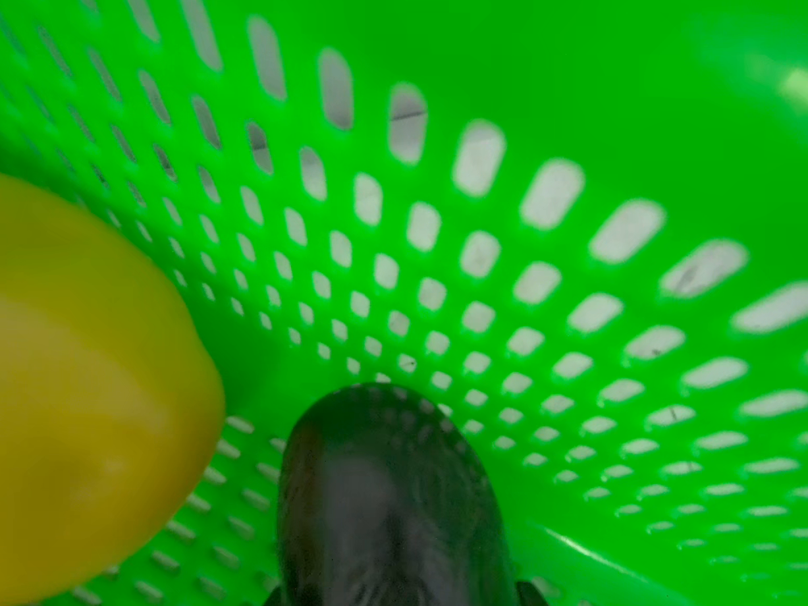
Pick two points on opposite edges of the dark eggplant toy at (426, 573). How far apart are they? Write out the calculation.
Actual size ~ 3.9 cm
Opposite edges: (282, 586), (510, 567)
Size in pixels = sqrt((510 - 282)**2 + (586 - 567)**2) = 229 px
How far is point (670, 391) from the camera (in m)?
0.06
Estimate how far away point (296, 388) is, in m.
0.11
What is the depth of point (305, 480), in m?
0.08
